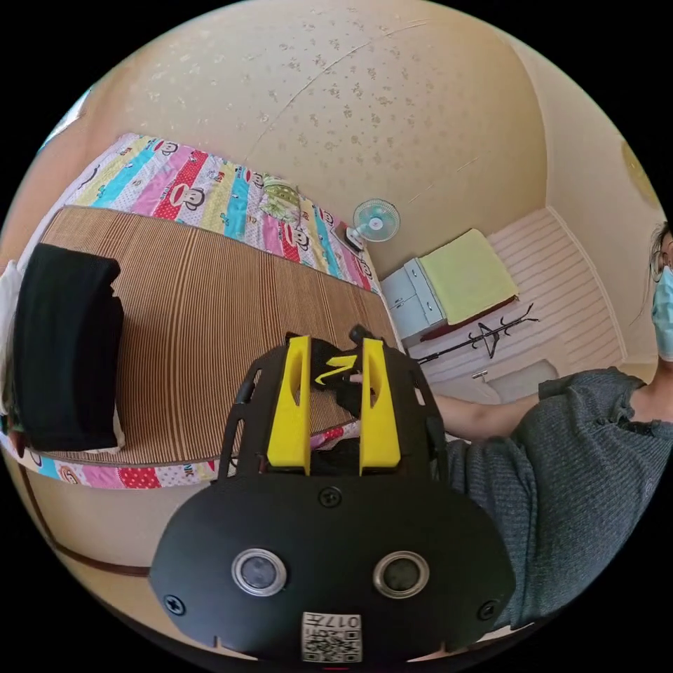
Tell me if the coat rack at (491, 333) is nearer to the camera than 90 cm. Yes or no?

no

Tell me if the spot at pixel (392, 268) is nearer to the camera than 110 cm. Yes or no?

no

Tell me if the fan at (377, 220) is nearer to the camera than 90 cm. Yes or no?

no

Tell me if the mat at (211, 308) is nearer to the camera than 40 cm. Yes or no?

no

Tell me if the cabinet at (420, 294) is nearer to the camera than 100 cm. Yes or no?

no

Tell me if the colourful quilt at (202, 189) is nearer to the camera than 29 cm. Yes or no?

no

